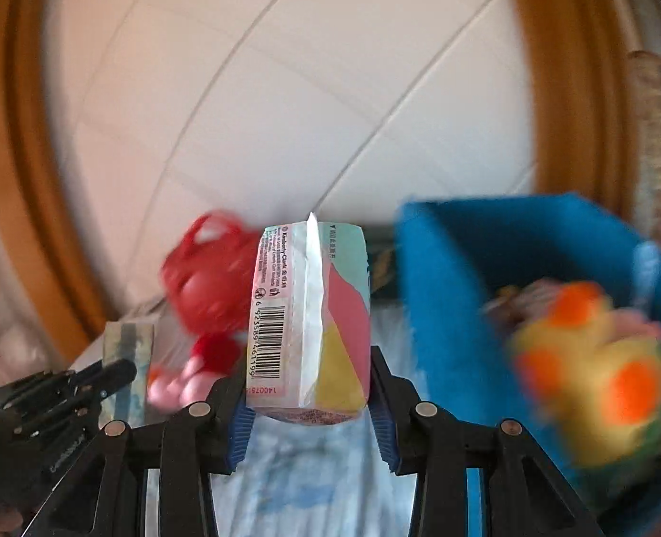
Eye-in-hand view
How far off is pixel <490, 177> from whoever took this picture? No need to be exact. Write numbers in words.
seventy-one centimetres
How far away from the viewer does pixel <224, 271> sit? No need to be exact. Write numbers in words.
fifty-nine centimetres
What's the range from the camera to pixel <312, 428>? No need to be exact. Write numbers in words.
forty-four centimetres
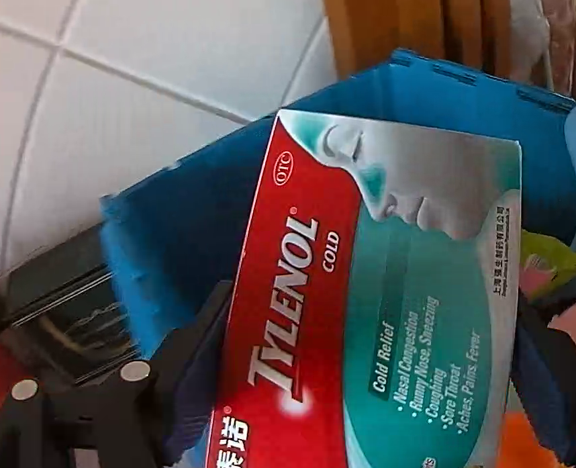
How far off is pixel <496, 301> from whoever took this picture? No need to be exact. Write numbers in words.
eight centimetres
How far away from the viewer does pixel <223, 214> sit? No need to be exact. Write numbers in words.
forty-three centimetres
What's the range from the camera to pixel <328, 101>? No need to be exact. Write numbers in words.
forty-five centimetres
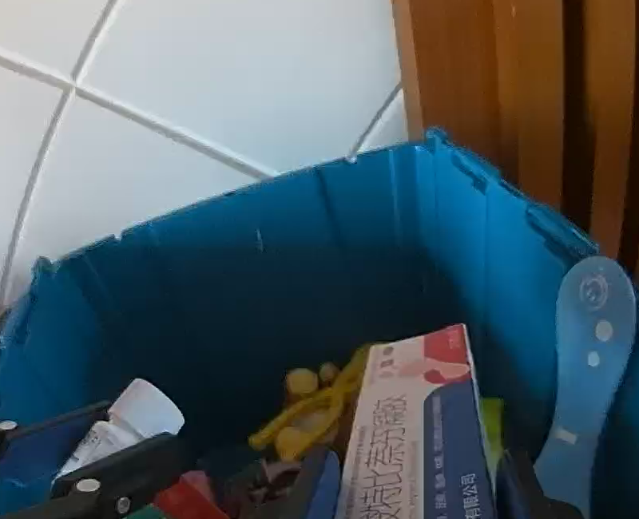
How far off is pixel <529, 134> from whoever took this picture? No need to be exact. Write numbers in words.
sixty-one centimetres
How far away from the viewer does pixel <33, 400> sit? No need to be exact. Write numbers in words.
thirty centimetres
What's the range from the camera to pixel <482, 449>? No need to be exact. Write numbers in words.
eleven centimetres
